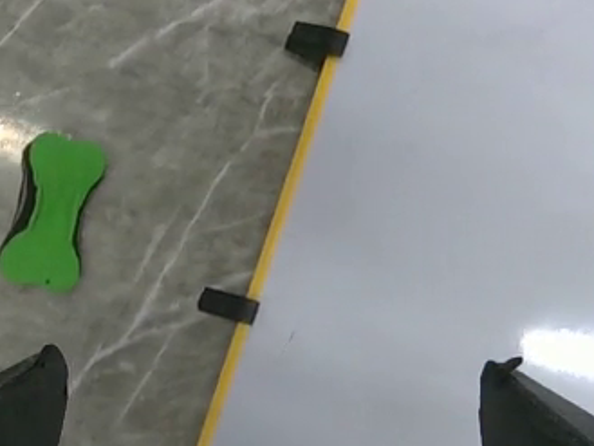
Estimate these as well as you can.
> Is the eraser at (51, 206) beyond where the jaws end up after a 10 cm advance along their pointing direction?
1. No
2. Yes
2. Yes
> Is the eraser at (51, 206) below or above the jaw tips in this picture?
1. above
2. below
1. above
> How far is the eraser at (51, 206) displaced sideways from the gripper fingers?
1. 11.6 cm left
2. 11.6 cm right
1. 11.6 cm left
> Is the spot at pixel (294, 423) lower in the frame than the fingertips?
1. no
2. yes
2. yes
